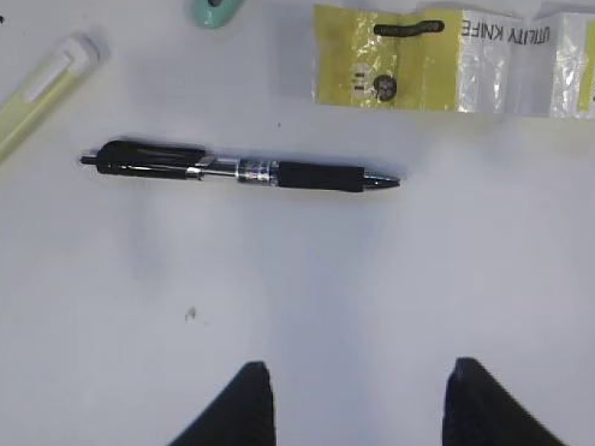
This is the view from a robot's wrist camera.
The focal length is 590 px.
Prompt: how much sideways and how much vertical for the gripper to target the pen at [122, 156]
Measure in mm. Answer in JSON. Count right and down as positive.
Response: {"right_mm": -102, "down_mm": -2}

Prompt: What forward distance along the gripper's pointing direction separates the fingertips from the pen at [122, 156]? Measure in mm. Answer in JSON.
Response: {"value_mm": 165}

